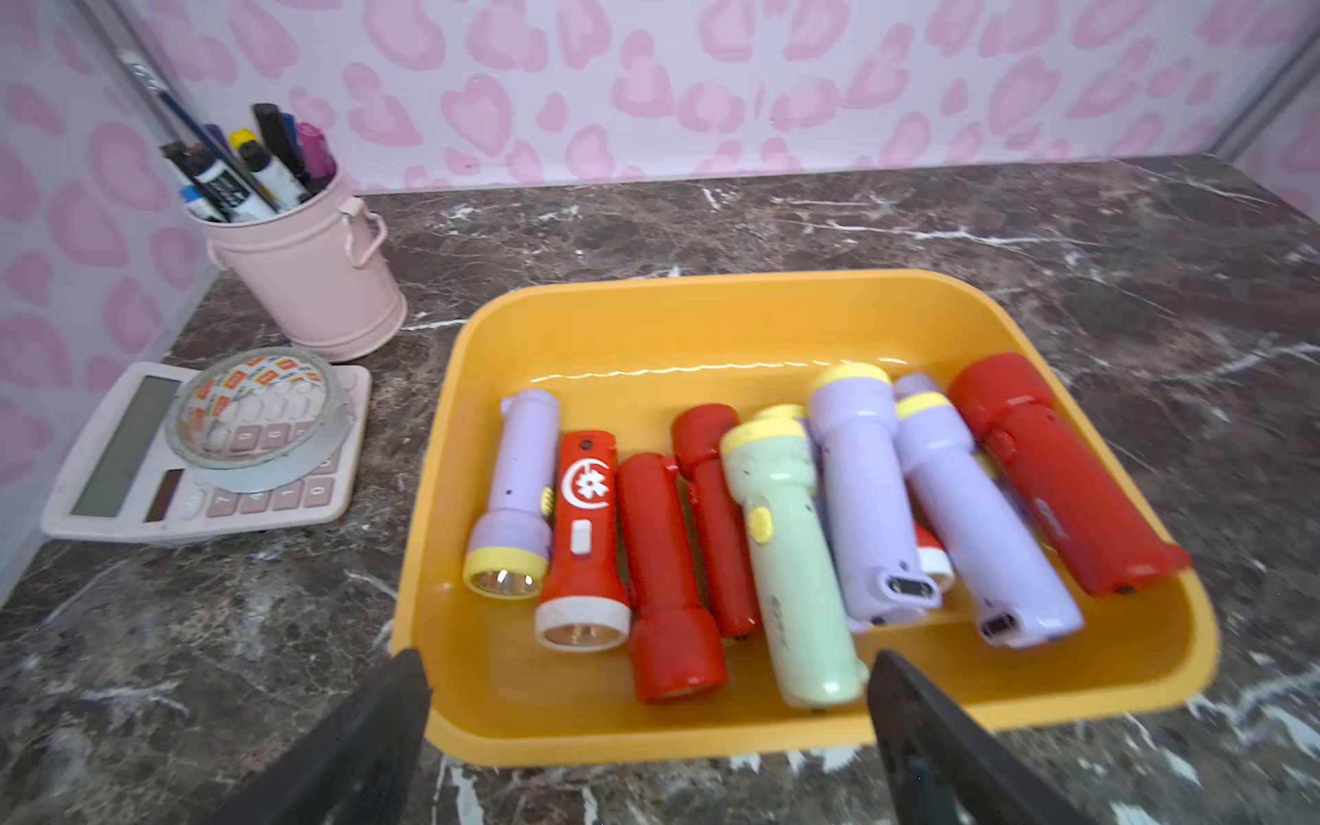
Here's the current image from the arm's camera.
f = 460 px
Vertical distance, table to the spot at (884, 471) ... 77 mm
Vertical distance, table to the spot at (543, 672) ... 0 mm
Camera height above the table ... 274 mm
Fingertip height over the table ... 168 mm
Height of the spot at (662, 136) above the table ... 28 mm
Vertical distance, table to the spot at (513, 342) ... 45 mm
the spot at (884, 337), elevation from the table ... 26 mm
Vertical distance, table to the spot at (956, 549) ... 49 mm
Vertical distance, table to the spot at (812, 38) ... 111 mm
